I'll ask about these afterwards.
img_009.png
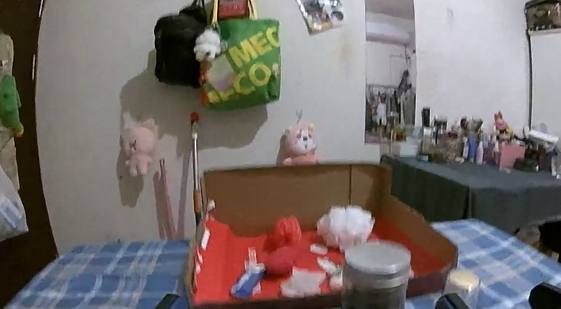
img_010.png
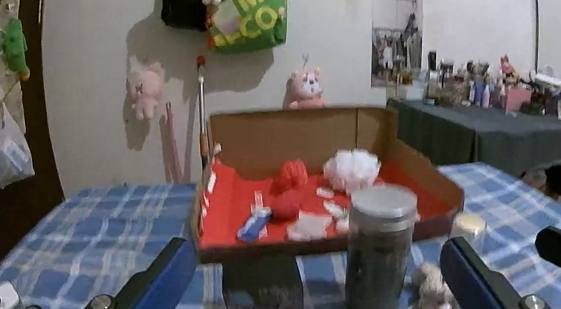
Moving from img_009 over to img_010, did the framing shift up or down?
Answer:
down
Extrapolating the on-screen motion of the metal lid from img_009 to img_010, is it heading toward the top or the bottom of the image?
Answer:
the top
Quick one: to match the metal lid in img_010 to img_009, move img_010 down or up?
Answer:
down
